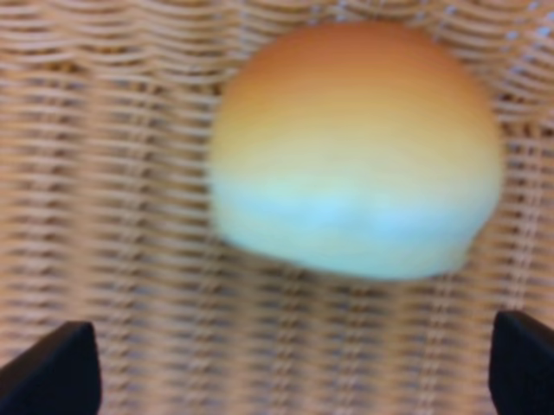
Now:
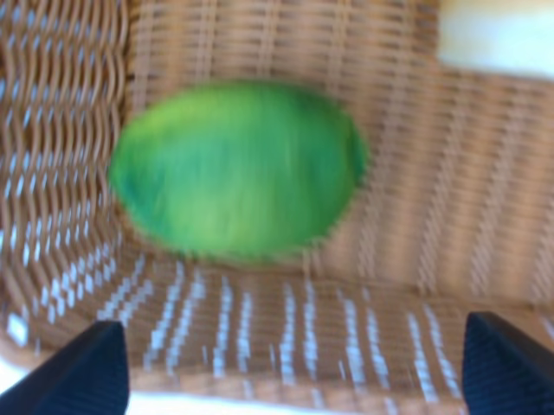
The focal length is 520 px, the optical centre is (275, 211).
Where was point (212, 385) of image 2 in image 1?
out of view
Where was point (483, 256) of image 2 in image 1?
out of view
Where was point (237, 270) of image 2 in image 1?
out of view
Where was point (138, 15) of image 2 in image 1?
out of view
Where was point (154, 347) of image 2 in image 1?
out of view
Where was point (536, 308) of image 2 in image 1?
out of view
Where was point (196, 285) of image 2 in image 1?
out of view
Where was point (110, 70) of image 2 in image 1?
out of view
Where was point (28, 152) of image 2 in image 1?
out of view
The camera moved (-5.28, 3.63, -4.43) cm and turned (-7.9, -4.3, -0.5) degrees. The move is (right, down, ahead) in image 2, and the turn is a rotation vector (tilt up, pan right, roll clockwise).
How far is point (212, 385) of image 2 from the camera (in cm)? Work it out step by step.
Same point in image 1: out of view, so can't triangulate
Depth ≈ 17.4 cm
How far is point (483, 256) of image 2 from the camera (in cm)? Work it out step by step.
Same point in image 1: out of view, so can't triangulate
Depth ≈ 22.0 cm
